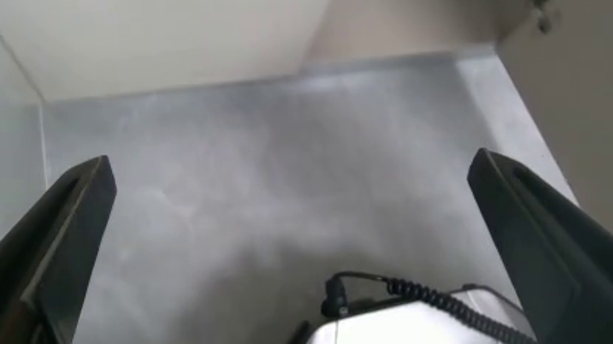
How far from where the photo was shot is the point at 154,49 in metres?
0.597

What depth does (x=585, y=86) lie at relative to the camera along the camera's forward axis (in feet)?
2.490

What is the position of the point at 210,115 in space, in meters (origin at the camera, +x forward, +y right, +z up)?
(0.830, -0.168, 0.097)

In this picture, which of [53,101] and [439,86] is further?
[439,86]

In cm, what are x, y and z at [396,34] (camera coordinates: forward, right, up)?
(84.0, 14.8, 23.0)

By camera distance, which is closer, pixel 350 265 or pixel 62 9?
pixel 62 9

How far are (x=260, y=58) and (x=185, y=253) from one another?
0.324 metres

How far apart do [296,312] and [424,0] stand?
1.885 feet

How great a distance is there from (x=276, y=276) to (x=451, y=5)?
55.9 centimetres

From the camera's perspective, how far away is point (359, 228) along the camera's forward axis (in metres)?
0.843

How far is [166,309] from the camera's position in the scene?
0.725 meters

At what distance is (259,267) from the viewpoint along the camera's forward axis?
0.780 meters

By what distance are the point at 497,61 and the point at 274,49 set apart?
0.536 metres

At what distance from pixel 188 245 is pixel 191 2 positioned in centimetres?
38.8

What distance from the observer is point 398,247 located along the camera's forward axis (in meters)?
0.851

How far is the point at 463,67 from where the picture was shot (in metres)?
0.990

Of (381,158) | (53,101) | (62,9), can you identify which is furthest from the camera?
(381,158)

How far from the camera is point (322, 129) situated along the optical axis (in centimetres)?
87.8

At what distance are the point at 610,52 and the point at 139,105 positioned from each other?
708 millimetres

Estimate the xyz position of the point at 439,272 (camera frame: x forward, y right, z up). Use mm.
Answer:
(859, 227, -175)

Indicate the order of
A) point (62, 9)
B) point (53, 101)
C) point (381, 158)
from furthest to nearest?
1. point (381, 158)
2. point (53, 101)
3. point (62, 9)

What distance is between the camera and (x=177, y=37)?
587 millimetres
